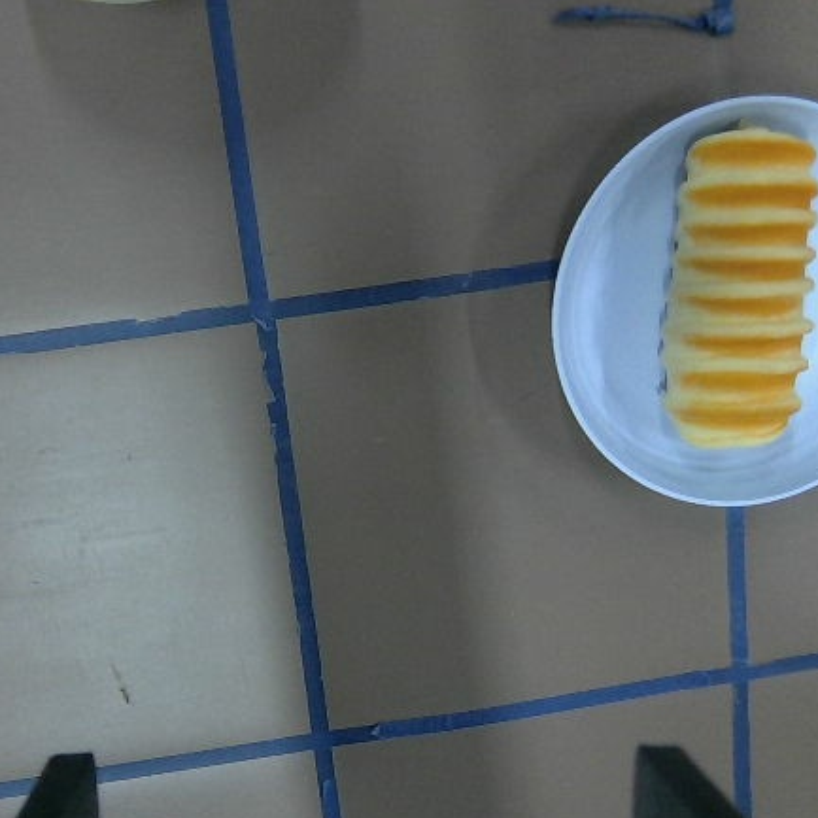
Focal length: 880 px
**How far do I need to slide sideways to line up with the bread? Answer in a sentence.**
Relative to the jaws, the side-to-side position of the bread is 19.3 centimeters right.

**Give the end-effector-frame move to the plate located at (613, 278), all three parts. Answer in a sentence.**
Your fingertips get to the plate if you move the hand 14.9 centimeters right, 11.3 centimeters up and 30.2 centimeters forward.

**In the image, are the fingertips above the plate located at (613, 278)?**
No.

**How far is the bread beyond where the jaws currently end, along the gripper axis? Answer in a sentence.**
In the pointing direction, the distance still to close between the jaws and the bread is 26.5 centimeters.

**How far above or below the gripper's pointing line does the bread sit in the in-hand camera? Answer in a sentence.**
Looking through the wrist camera, the vertical separation between the gripper's forward line and the bread is 8.7 centimeters up.

